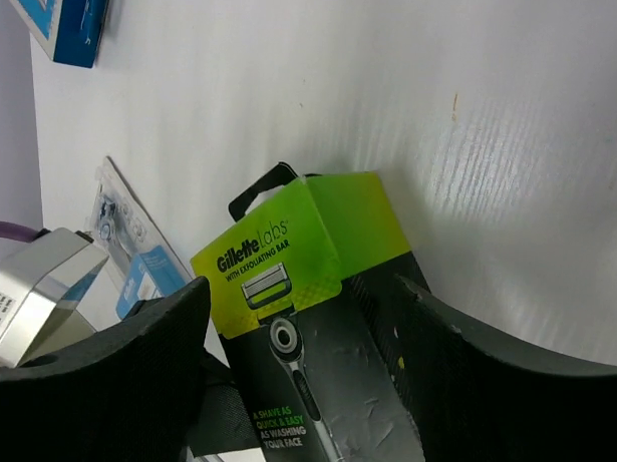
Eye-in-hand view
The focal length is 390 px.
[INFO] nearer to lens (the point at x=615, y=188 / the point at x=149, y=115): point at x=615, y=188
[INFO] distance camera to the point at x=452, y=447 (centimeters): 9.0
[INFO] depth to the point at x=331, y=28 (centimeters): 19.6
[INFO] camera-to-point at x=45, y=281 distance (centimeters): 14.3
